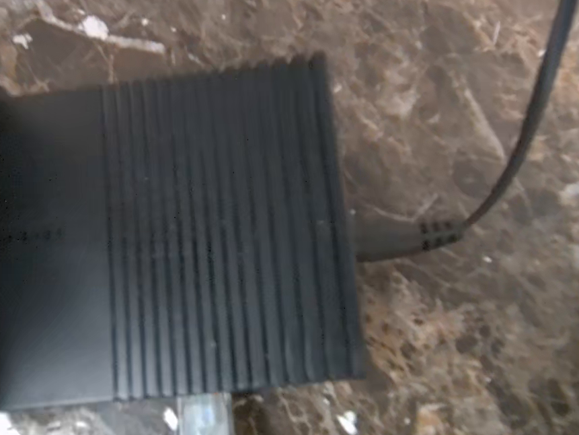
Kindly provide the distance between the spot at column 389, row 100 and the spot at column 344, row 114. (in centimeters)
1.3

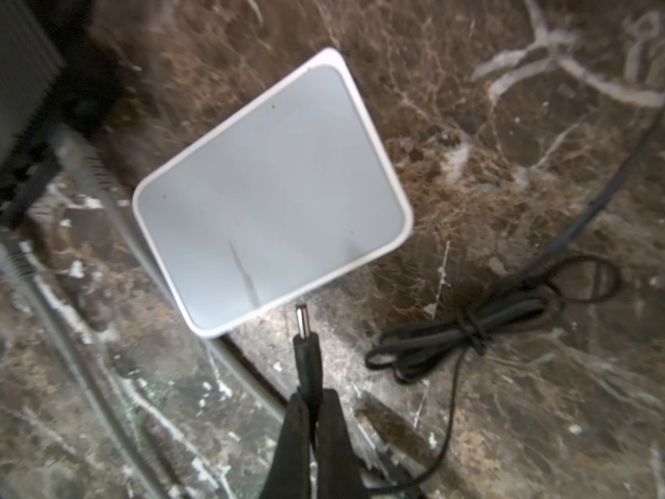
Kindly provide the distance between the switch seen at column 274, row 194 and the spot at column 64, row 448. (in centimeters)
21.8

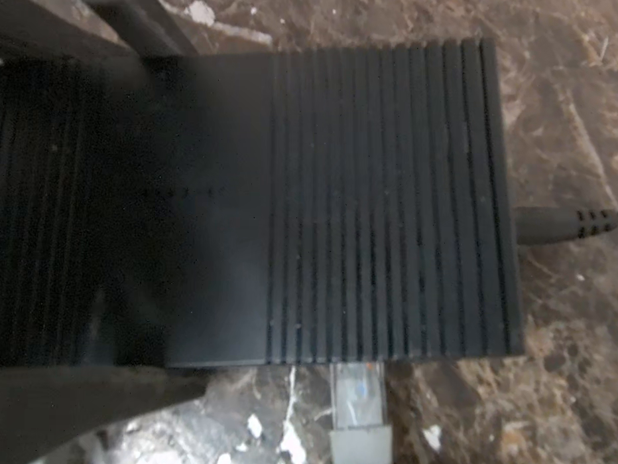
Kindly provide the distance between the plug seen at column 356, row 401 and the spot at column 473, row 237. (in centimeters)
4.0

